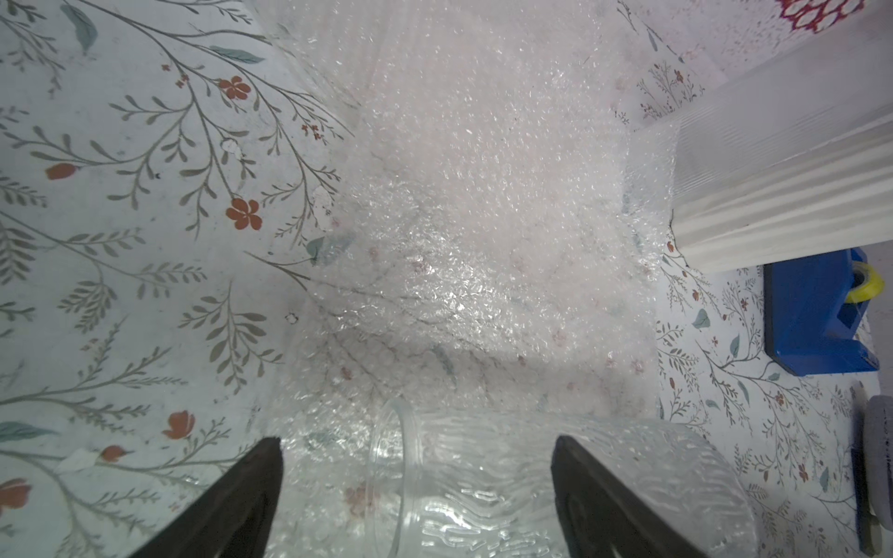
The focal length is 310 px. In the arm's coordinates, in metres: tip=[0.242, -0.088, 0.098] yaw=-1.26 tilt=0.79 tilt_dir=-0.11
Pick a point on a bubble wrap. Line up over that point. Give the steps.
Bubble wrap: at (479, 283)
Where the gripper would land: (366, 408)
Gap right in the image ~ 0.076 m
Gap up in the image ~ 0.074 m
Image right, in the arm's axes = (cos(yaw), sin(yaw)) = (cos(-1.26), sin(-1.26)) = (0.306, -0.952)
Image up, in the arm's axes = (-sin(yaw), cos(yaw)) = (0.952, 0.306)
Move = gap right * image right + gap up * image up = 0.076 * (0.306, -0.952) + 0.074 * (0.952, 0.306) = (0.094, -0.050) m
New position = tip + move = (0.242, -0.088) + (0.094, -0.050) = (0.336, -0.138) m
Distance to move = sqrt(0.094**2 + (-0.050)**2) = 0.106 m
Lined up before moving (within 0.02 m)? 0.106 >= 0.02, so no
